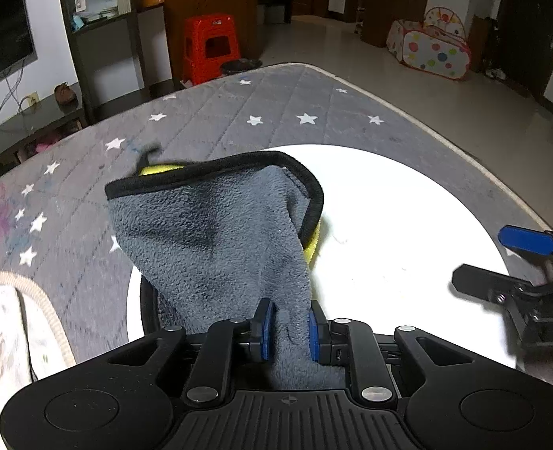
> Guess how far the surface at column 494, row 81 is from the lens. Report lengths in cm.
275.2 cm.
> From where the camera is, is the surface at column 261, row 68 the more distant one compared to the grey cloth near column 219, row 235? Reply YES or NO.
YES.
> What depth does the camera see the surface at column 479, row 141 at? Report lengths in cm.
163.9 cm.
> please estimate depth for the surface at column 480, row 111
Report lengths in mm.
1980 mm.
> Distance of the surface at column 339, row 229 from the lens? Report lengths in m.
0.213 m.
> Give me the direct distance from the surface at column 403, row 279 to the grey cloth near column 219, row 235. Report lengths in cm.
12.7 cm.
